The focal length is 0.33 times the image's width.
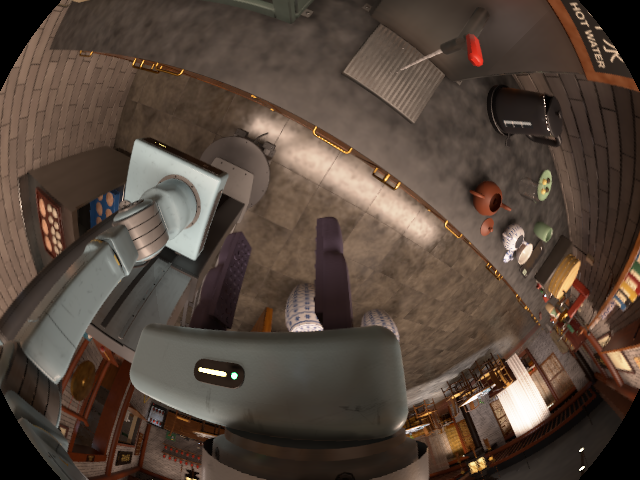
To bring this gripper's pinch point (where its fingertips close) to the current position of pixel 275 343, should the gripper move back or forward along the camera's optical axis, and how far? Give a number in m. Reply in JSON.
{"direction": "back", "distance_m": 0.064}

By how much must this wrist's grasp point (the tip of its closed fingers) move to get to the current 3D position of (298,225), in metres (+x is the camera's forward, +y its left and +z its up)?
(1.401, 0.154, 0.098)

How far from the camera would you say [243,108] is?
1095 millimetres

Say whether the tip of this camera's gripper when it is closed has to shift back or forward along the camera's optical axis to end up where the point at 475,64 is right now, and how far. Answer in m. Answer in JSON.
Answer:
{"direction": "forward", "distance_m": 0.019}

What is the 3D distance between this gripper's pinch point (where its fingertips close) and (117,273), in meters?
0.362

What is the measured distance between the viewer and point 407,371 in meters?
2.984

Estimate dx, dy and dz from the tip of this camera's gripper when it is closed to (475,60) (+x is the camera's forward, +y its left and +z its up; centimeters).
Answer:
(1.4, -17.9, 20.0)

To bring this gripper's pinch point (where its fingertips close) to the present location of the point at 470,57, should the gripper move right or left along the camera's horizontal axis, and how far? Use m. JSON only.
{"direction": "right", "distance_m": 0.174}

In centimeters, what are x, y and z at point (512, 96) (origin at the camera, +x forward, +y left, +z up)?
(32.3, -54.7, 40.8)

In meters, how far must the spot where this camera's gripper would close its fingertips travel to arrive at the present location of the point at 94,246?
0.378

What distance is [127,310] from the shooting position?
0.341 metres

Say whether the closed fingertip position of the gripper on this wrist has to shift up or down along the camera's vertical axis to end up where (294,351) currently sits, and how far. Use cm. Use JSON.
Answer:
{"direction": "down", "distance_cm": 3.6}

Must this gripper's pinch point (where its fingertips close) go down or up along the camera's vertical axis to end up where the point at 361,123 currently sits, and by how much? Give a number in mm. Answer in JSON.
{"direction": "up", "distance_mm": 278}

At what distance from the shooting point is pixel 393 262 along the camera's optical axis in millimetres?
1755

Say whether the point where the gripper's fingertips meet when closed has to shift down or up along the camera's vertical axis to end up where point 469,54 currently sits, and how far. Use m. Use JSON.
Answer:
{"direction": "up", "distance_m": 0.208}

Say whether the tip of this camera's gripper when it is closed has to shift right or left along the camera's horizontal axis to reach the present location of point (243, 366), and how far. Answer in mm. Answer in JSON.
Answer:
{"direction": "left", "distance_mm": 21}

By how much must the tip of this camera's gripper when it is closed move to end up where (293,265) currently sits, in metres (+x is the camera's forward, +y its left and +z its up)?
(1.565, 0.211, -0.210)

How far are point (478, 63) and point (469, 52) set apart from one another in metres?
0.017
